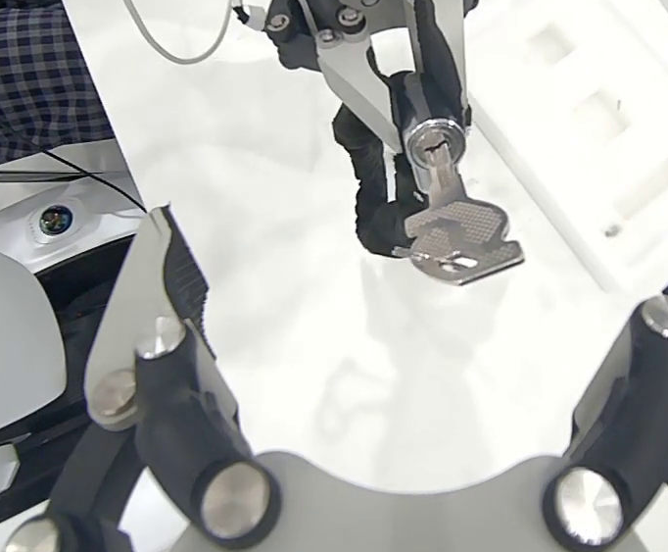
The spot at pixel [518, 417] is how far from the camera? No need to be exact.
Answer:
0.45 meters
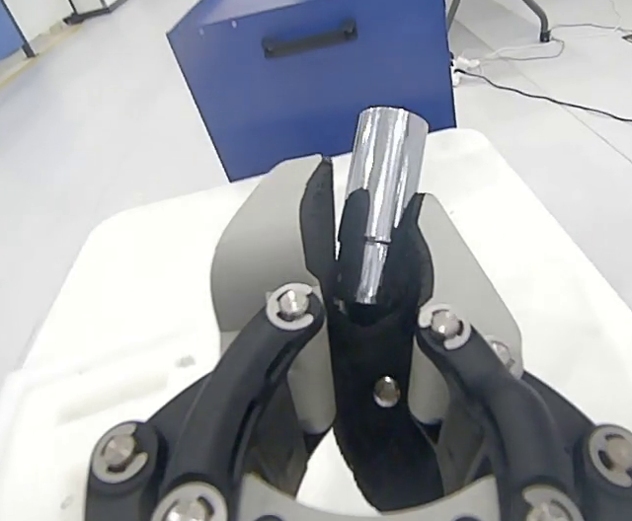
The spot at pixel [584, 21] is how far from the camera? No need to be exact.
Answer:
2.39 meters
